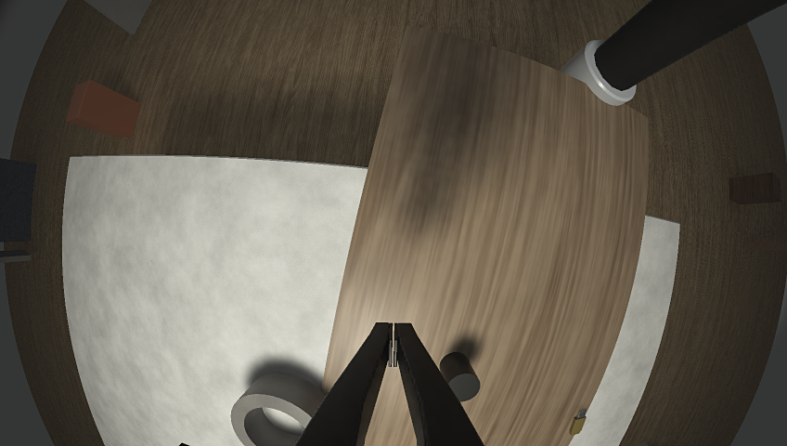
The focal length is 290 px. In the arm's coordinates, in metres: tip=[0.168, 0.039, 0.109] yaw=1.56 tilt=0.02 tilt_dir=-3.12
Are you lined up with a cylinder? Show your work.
Cylinder: at (459, 375)
Spot straight below the gripper: (394, 290)
Offset right in the picture ≈ 0.058 m
Offset up in the picture ≈ -0.067 m
Picture right, in the arm's axes = (cos(yaw), sin(yaw)) = (cos(1.56), sin(1.56)) = (0.011, 1.000)
Picture up, in the arm's axes = (-sin(yaw), cos(yaw)) = (-1.000, 0.011)
Move = offset right × picture right + offset up × picture up = 0.058 × (0.011, 1.000) + (-0.067) × (-1.000, 0.011) = (0.068, 0.057) m
New position = tip + move = (0.168, 0.039) + (0.068, 0.057) = (0.236, 0.096) m
Distance to move = √(0.068² + 0.057²) = 0.089 m
Lined up (within 0.02 m)? 0.089 ≥ 0.02, so no
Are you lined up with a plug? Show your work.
Plug: at (578, 422)
Spot straight below the gripper: (394, 290)
Offset right in the picture ≈ 0.245 m
Offset up in the picture ≈ -0.191 m
Picture right, in the arm's axes = (cos(yaw), sin(yaw)) = (cos(1.56), sin(1.56)) = (0.011, 1.000)
Picture up, in the arm's axes = (-sin(yaw), cos(yaw)) = (-1.000, 0.011)
Move = offset right × picture right + offset up × picture up = 0.245 × (0.011, 1.000) + (-0.191) × (-1.000, 0.011) = (0.194, 0.243) m
New position = tip + move = (0.168, 0.039) + (0.194, 0.243) = (0.362, 0.282) m
Distance to move = √(0.194² + 0.243²) = 0.311 m
Lined up (within 0.02 m)? 0.311 ≥ 0.02, so no
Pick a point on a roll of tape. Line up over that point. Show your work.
Roll of tape: at (276, 396)
Spot straight below the gripper: (394, 290)
Offset right in the picture ≈ -0.110 m
Offset up in the picture ≈ -0.102 m
Picture right, in the arm's axes = (cos(yaw), sin(yaw)) = (cos(1.56), sin(1.56)) = (0.011, 1.000)
Picture up, in the arm's axes = (-sin(yaw), cos(yaw)) = (-1.000, 0.011)
Move = offset right × picture right + offset up × picture up = -0.110 × (0.011, 1.000) + (-0.102) × (-1.000, 0.011) = (0.101, -0.111) m
New position = tip + move = (0.168, 0.039) + (0.101, -0.111) = (0.269, -0.072) m
Distance to move = √(0.101² + (-0.111)²) = 0.150 m
Lined up before the move (within 0.02 m)? 0.150 ≥ 0.02, so no
